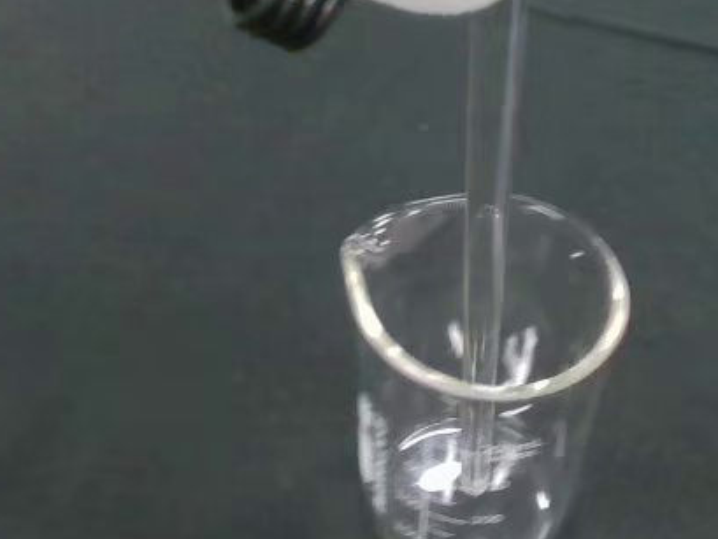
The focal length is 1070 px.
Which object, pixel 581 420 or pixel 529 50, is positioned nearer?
pixel 581 420

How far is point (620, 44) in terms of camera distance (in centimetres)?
49.6

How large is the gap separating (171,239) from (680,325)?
0.629ft

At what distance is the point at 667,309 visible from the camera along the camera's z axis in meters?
0.388

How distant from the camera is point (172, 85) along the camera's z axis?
0.480m

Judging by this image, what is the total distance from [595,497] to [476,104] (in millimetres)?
196

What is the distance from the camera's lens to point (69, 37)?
505 millimetres

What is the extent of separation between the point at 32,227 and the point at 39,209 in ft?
0.033

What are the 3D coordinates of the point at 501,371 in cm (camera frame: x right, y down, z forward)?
(4.3, 3.1, 32.1)

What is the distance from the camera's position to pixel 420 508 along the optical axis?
29.2 cm

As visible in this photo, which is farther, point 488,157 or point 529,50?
point 529,50

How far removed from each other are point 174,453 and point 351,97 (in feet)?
0.636

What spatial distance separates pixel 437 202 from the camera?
0.946 ft

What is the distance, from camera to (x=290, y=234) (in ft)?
1.363

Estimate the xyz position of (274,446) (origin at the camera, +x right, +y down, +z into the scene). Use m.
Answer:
(-0.028, 0.058, 0.349)

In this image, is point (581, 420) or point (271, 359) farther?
point (271, 359)

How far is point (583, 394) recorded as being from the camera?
0.849 feet

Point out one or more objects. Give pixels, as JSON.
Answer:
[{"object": "beaker", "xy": [485, 394]}]
